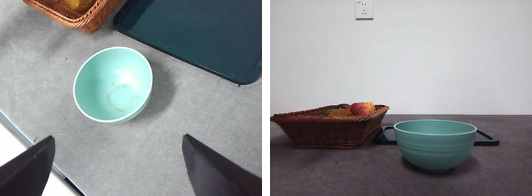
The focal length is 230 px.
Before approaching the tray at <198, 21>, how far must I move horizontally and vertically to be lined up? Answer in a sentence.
To aim the arm at the tray at <198, 21>, jog it 13 centimetres to the right and 3 centimetres up.

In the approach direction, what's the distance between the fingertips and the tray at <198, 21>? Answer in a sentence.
Only counting the approach direction, the tray at <198, 21> is forward of the fingertip plane by 30 centimetres.

